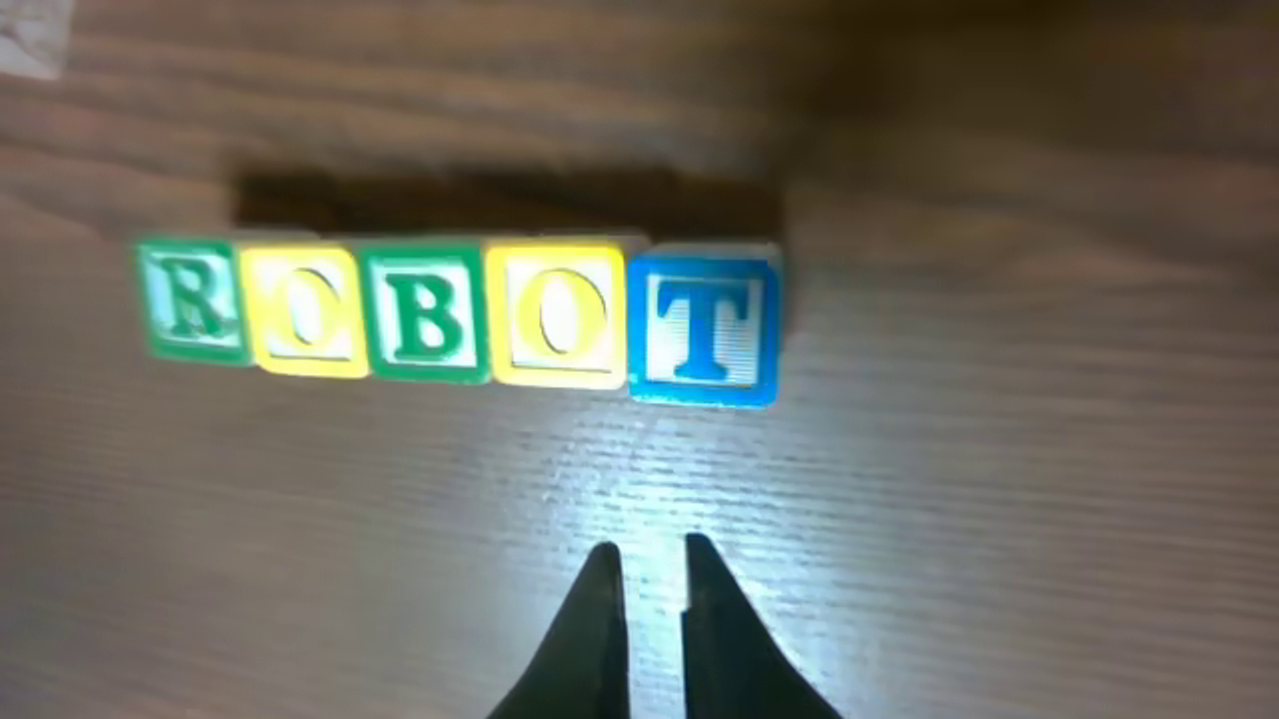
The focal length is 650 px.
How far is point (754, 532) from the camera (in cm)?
16.9
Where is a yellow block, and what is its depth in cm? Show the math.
Location: (300, 278)
Opposite edges: (296, 246), (309, 375)
Size in pixels = √((309 - 296)² + (375 - 246)²) = 130 px
Actual size ≈ 3.0 cm
Depth = focal length × actual size / size in pixels = 650 × 3.0 / 130 = 15.0 cm
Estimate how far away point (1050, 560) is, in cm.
15.4
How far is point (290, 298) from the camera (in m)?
0.148
